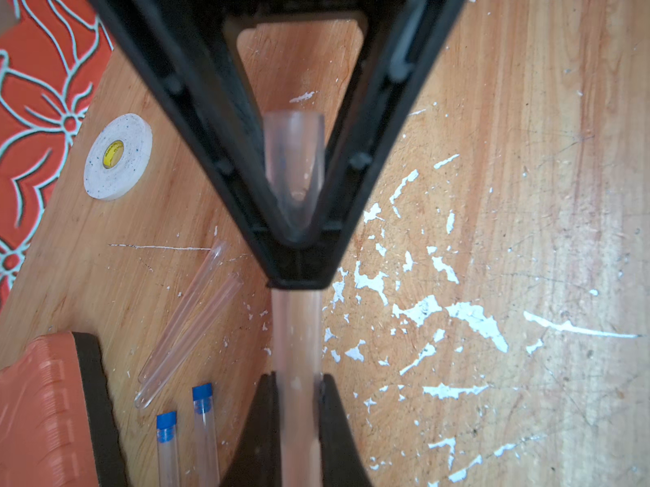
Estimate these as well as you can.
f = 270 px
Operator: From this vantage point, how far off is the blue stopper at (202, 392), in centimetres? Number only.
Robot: 22.7
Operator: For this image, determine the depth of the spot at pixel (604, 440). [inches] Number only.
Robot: 6.3
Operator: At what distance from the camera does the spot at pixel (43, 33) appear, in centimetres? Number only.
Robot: 39.1
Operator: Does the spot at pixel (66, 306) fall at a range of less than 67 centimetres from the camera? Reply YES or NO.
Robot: YES.
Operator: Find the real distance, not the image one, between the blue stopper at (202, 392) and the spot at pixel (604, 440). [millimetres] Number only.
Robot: 261
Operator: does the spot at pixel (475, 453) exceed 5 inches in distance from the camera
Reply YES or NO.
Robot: YES.
